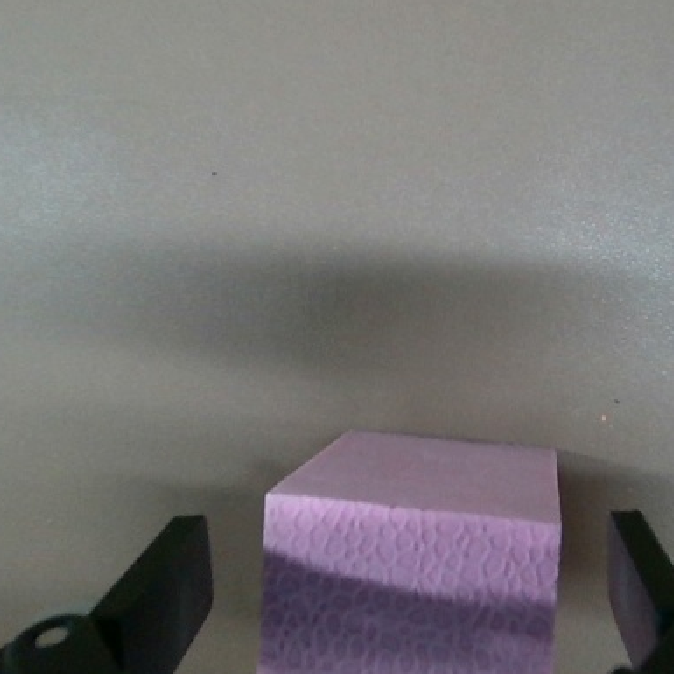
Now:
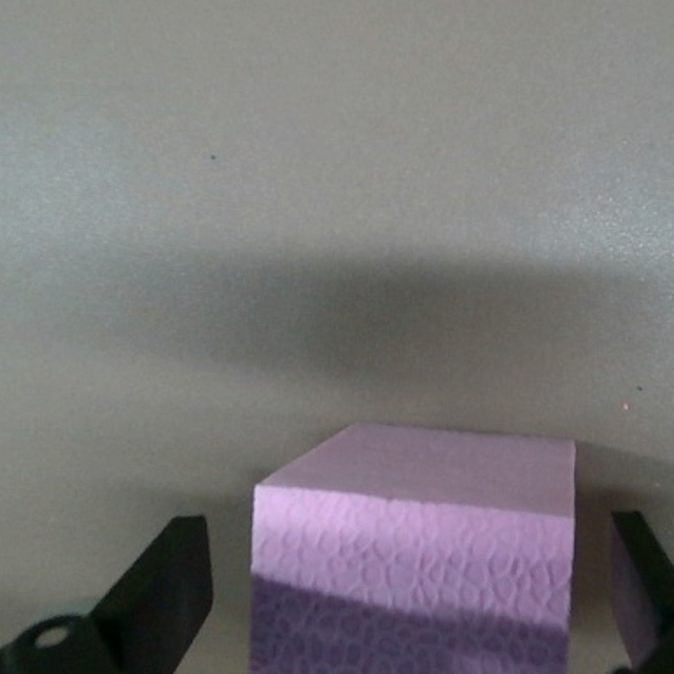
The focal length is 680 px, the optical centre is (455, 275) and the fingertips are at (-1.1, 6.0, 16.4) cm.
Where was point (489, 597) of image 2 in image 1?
[483, 596]
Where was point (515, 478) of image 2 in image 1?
[504, 486]
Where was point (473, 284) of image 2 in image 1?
[462, 298]
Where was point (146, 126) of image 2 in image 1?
[148, 141]
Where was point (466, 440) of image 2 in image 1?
[456, 448]
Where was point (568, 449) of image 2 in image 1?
[550, 458]
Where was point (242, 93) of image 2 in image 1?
[243, 110]
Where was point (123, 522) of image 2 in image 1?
[122, 521]
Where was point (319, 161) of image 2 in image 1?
[317, 178]
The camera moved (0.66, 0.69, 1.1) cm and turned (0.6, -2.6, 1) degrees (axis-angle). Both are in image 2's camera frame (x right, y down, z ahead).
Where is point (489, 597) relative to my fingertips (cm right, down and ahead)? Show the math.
Match in image 1: (483, 596)
Lens distortion: small
Without the rotation = (483, 596) rotated by (-0.6, 2.6, -1) degrees = (520, 605)
Parallax in x = 520 − 489 = 31 px
Pixels from centre = 520 − 455 = 65 px
Depth = (focal length × move right − pixels from centre × move ahead) / parallax = (680 × 0.66 − 65 × 1.1) / 31 = (448.8 − 71.5) / 31 = 377.3 / 31 = 12.2 cm
Right of the camera = (x − centre x) × depth / focal length = (489 − 455) × 12.2 / 680 = 0.6 cm
Down from the camera = (y − centre y) × depth / focal length = (597 − 275) × 12.2 / 680 = 5.8 cm
Offset = (right, down, depth) − fingertips = (0.6, 5.8, 12.2) − (-1.1, 6.0, 16.4) = (1.7, -0.2, -4.2) cm
Between the fingers? maybe
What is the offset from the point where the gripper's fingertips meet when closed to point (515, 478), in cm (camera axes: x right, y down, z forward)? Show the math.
Match in image 1: (504, 486)
Lens distortion: small
Without the rotation = (504, 486) rotated by (-0.6, 2.6, -1) degrees = (539, 494)
Parallax in x = 539 − 515 = 24 px
Pixels from centre = 539 − 455 = 84 px
Depth = (focal length × move right − pixels from centre × move ahead) / parallax = (680 × 0.66 − 84 × 1.1) / 24 = (448.8 − 92.4) / 24 = 356.4 / 24 = 14.8 cm
Right of the camera = (x − centre x) × depth / focal length = (515 − 455) × 14.8 / 680 = 1.3 cm
Down from the camera = (y − centre y) × depth / focal length = (478 − 275) × 14.8 / 680 = 4.4 cm
Offset = (right, down, depth) − fingertips = (1.3, 4.4, 14.8) − (-1.1, 6.0, 16.4) = (2.4, -1.6, -1.6) cm
Between the fingers? maybe
